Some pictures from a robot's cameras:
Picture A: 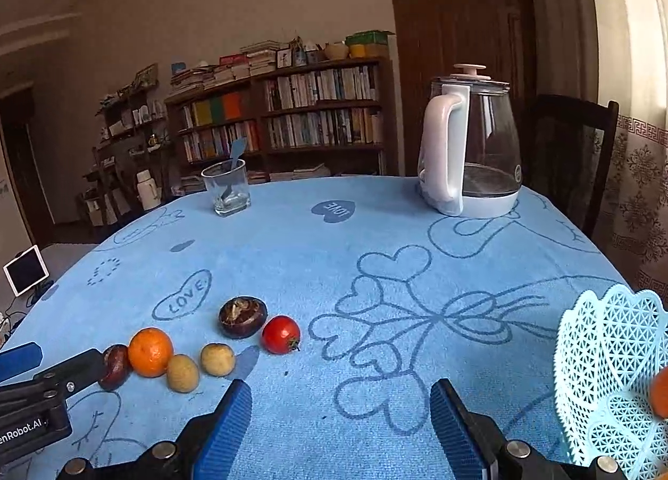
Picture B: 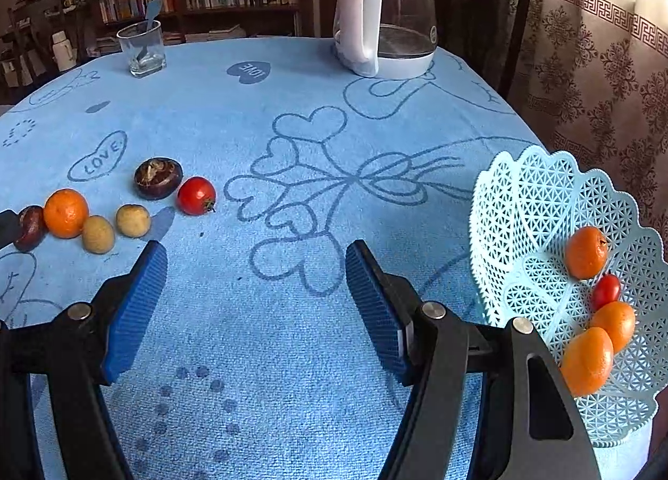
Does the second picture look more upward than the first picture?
no

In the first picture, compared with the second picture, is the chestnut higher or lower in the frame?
lower

